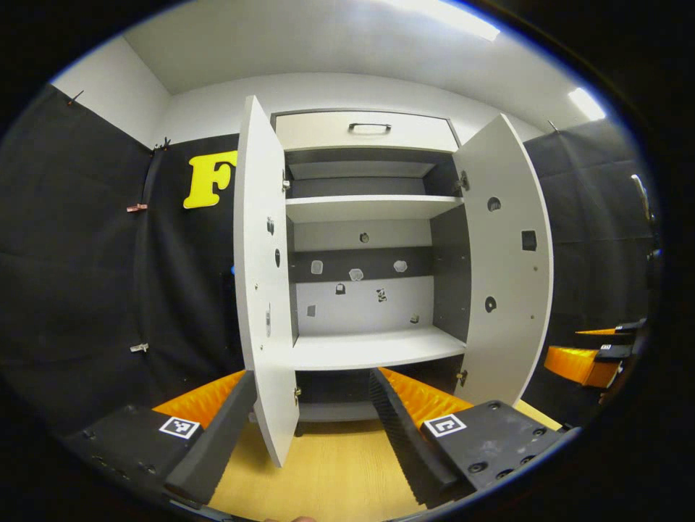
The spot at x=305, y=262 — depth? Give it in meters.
approx. 0.738 meters
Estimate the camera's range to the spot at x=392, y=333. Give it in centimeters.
approx. 69.9 centimeters
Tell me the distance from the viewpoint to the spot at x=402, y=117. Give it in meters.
approx. 0.496 meters
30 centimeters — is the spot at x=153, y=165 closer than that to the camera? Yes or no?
no
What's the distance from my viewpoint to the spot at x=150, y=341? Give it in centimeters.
approx. 61.5 centimeters
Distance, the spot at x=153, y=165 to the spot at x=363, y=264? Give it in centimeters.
approx. 100.5 centimeters
